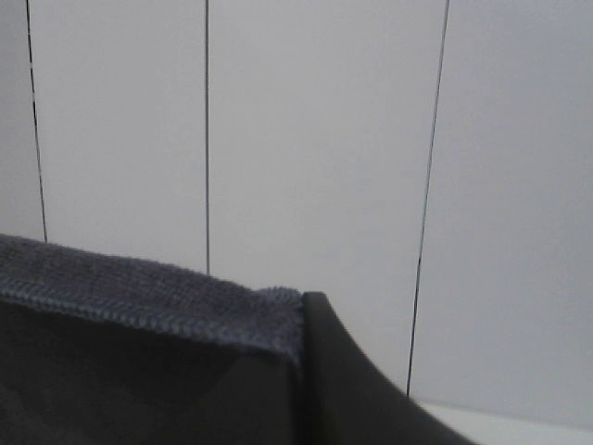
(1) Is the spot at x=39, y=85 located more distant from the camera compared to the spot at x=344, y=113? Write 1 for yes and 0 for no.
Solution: 1
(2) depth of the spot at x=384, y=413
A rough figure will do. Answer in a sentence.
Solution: The depth is 68 mm.
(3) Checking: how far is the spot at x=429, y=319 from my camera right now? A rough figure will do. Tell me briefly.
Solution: Roughly 721 mm from the viewpoint.
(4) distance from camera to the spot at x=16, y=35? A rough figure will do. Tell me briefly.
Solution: 750 mm from the camera.
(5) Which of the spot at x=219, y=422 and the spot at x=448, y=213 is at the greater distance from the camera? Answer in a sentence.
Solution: The spot at x=448, y=213 is the farther one.
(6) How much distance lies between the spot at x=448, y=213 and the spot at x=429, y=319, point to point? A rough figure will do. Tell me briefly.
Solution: ~173 mm
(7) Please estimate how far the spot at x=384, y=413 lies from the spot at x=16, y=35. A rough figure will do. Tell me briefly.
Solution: roughly 879 mm
